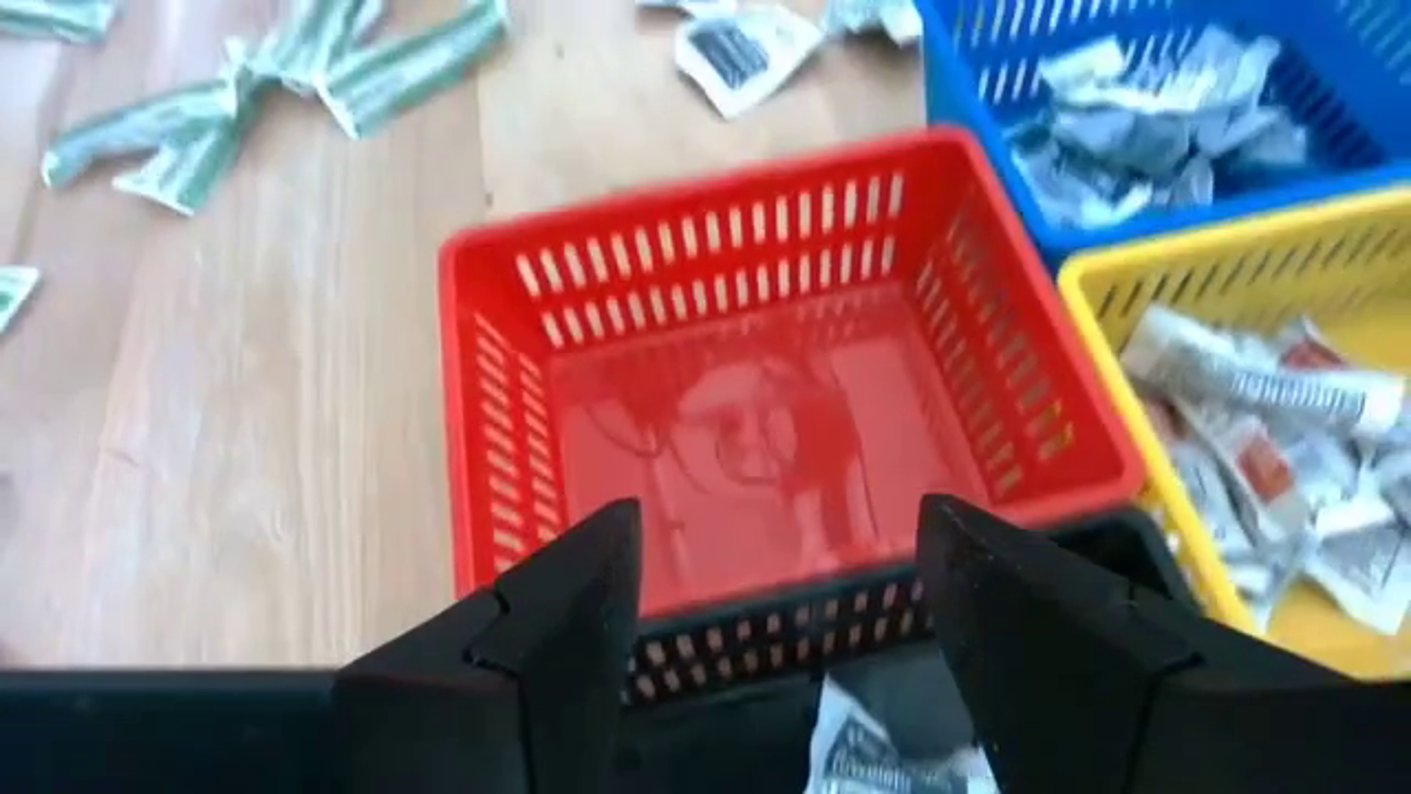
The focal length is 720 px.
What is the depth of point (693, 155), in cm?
27.9
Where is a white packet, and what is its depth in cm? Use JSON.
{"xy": [746, 47], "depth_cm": 29.9}
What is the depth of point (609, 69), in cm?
30.3
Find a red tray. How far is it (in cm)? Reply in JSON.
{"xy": [761, 349], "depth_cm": 23.6}
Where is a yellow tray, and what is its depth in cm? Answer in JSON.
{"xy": [1310, 261], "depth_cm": 19.1}
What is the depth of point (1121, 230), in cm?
18.1
